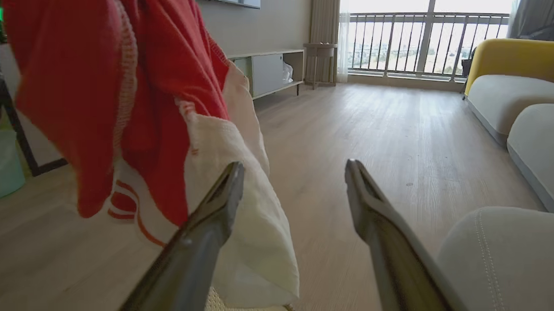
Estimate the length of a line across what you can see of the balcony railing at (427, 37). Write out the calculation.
Real size ≈ 75.2 cm
Opposite edges: (427, 75), (428, 15)
Size in pixels = sqrt((428 - 427)^2 + (75 - 15)^2) = 60 px
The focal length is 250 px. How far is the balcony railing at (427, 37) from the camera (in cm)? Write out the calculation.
Distance from the camera = focal length * real size / size in pixels = 250 * 75.2 / 60 = 313.3 cm
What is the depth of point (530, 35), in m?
2.329
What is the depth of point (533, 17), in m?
2.507
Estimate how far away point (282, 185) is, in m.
1.126
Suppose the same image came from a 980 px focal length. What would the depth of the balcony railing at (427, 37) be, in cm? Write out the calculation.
Distance from the camera = focal length * real size / size in pixels = 980 * 75.2 / 60 = 1228.3 cm
